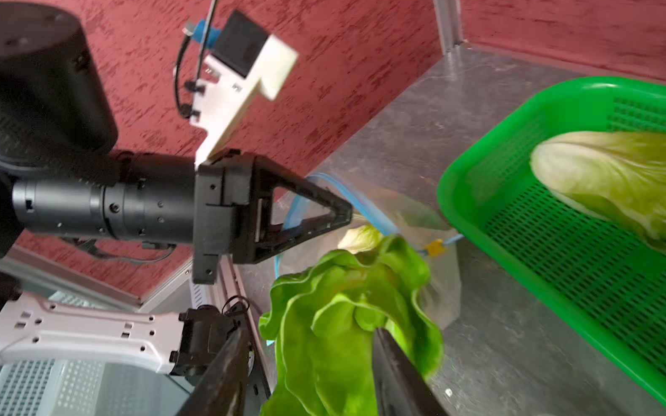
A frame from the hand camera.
Compare the depth of the spot at pixel 621,140 and the spot at pixel 312,276; which is closer to the camera? Tell me briefly. The spot at pixel 312,276 is nearer.
What depth does the camera see the spot at pixel 585,235 at? Tell me briefly. The depth is 39.0 centimeters.
Which object has the greater depth, the spot at pixel 404,171 or the spot at pixel 53,331? Tell me briefly. The spot at pixel 404,171.
please estimate depth for the spot at pixel 590,32
Tell me briefly. Estimated at 49.8 centimeters.
From where this photo was taken, how far away is the spot at pixel 509,21? Tell me briefly. Maybe 59.4 centimeters.
Compute the norm of the vector from the spot at pixel 404,171 to the spot at pixel 53,331. Tell me briefly. Roughly 56.5 centimeters in a straight line.
how far is it the spot at pixel 621,140 to the spot at pixel 312,276
Tell me briefly. Close to 39.1 centimeters.
